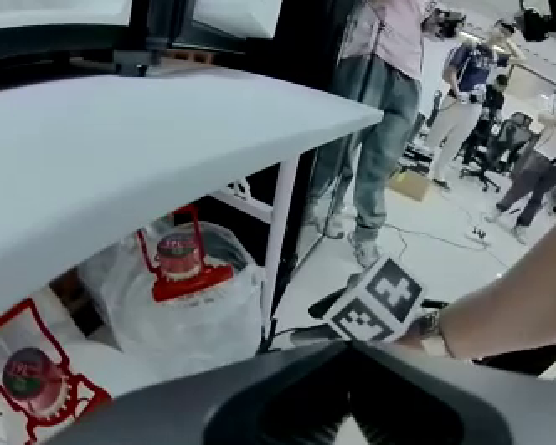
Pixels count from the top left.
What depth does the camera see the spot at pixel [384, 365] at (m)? 0.077 meters.
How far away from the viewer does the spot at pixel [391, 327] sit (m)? 0.201 meters.
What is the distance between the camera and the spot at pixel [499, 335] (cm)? 16.4 centimeters.
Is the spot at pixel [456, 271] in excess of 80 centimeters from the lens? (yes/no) Yes.
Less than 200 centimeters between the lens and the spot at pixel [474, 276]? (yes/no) Yes.
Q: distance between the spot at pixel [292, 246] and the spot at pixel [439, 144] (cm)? 218.0 centimeters.
